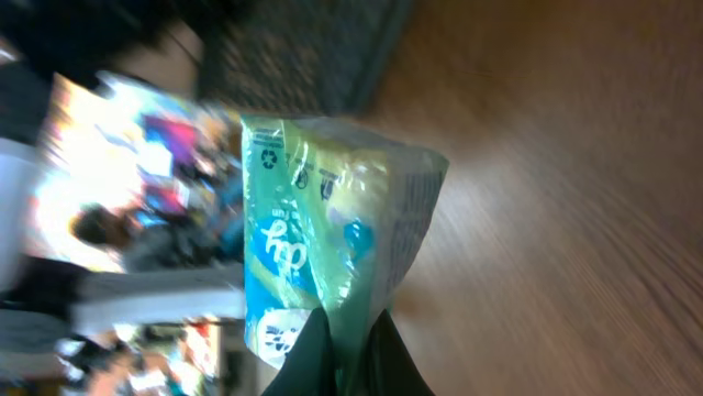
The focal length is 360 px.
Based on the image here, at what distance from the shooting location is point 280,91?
55.9 cm

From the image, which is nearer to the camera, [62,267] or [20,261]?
[20,261]

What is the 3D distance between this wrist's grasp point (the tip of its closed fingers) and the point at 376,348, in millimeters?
24

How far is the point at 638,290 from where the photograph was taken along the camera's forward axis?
23.3 cm

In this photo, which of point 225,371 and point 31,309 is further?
point 225,371

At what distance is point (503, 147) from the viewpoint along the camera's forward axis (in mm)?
347

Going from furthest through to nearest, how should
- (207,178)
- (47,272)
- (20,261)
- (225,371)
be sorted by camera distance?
(207,178), (225,371), (47,272), (20,261)

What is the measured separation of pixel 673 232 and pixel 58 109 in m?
0.48

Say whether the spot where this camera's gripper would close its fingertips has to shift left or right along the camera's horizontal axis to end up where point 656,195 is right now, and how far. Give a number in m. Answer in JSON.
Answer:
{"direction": "right", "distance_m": 0.203}

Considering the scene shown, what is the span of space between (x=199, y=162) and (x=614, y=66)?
249.0 cm

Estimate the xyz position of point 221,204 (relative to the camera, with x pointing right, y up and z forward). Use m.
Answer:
(-0.739, -0.043, 2.072)

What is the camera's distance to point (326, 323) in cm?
8.5

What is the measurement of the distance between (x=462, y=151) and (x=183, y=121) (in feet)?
8.31

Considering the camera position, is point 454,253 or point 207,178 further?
point 207,178

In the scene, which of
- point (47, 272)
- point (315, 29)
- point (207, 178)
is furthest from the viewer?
point (207, 178)

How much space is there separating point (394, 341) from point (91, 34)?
365 millimetres

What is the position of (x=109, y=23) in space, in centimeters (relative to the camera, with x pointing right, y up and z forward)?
(-20.8, 15.1, 30.7)

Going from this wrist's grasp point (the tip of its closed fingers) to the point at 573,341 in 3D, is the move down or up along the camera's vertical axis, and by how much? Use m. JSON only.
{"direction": "down", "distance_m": 0.073}

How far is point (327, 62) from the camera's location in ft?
1.82

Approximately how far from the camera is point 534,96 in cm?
32.6

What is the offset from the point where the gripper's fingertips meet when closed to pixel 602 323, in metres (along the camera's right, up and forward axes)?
(0.179, -0.055, 0.154)

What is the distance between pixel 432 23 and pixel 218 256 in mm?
1522

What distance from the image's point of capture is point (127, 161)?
2.35 m

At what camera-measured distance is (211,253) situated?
169.8 cm

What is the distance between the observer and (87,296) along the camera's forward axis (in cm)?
42.0

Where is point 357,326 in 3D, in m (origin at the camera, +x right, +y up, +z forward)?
(0.002, -0.029, 0.080)

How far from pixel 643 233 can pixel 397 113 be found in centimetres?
35.3
